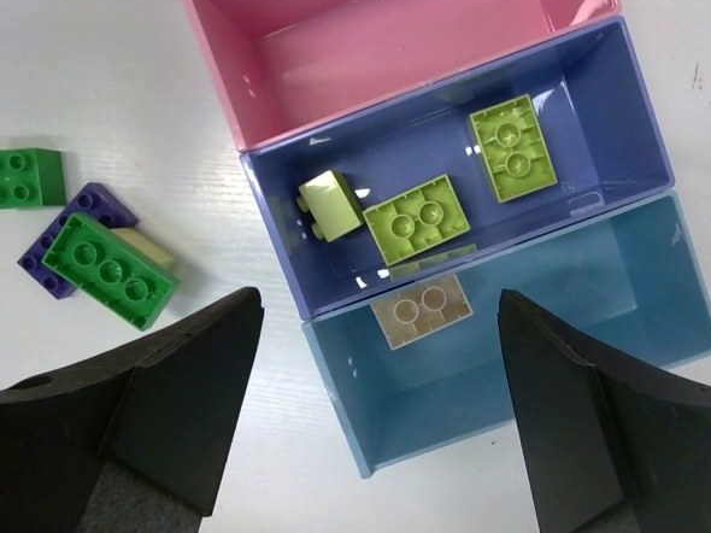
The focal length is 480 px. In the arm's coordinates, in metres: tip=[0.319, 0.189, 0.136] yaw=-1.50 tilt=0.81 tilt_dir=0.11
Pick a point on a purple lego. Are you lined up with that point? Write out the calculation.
Purple lego: at (92, 200)
Going straight down, the gripper lands at: (389, 276)
Offset right in the image: about -0.167 m
Offset up in the image: about 0.034 m
Image right, in the arm's axes = (cos(yaw), sin(yaw)) = (cos(-1.50), sin(-1.50)) = (0.071, -0.997)
Image up, in the arm's axes = (-sin(yaw), cos(yaw)) = (0.997, 0.071)
Move = offset right * image right + offset up * image up = -0.167 * (0.071, -0.997) + 0.034 * (0.997, 0.071) = (0.022, 0.169) m
Goal = tip + move = (0.319, 0.189) + (0.022, 0.169) = (0.341, 0.358) m
Distance to move = sqrt(0.022^2 + 0.169^2) = 0.170 m
Lined up (within 0.02 m)? 0.170 >= 0.02, so no
